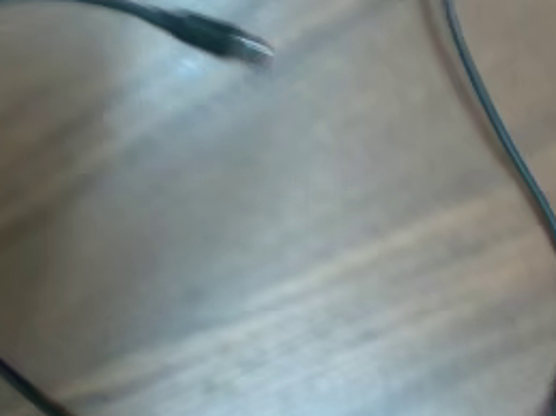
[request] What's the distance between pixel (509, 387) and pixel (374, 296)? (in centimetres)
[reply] 8.6
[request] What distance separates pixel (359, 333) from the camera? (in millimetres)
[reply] 326
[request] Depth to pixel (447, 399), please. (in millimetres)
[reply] 344
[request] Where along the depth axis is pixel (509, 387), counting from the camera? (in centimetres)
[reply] 35.1
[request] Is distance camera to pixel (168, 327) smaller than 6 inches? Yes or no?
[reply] no
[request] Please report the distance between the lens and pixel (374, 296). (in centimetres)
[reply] 32.4
